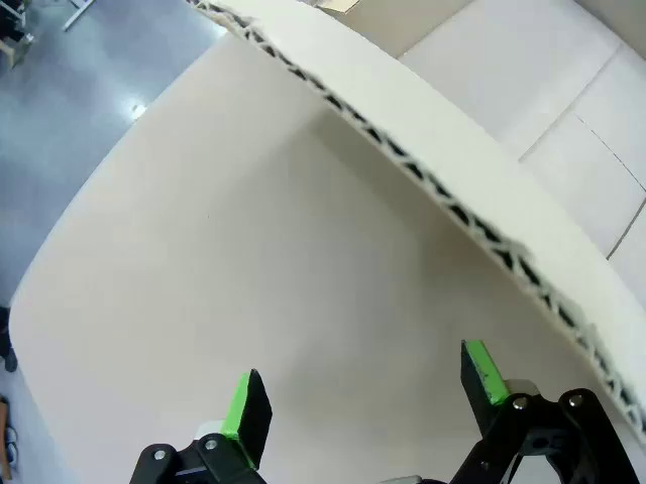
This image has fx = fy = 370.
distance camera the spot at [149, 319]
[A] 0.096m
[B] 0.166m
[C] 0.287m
C
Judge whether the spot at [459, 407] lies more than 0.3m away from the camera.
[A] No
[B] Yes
A
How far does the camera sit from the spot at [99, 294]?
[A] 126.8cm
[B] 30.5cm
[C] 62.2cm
B
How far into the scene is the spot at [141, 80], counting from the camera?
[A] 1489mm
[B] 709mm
A
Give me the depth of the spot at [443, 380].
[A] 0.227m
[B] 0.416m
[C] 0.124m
A
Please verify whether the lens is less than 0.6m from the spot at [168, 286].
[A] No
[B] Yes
B
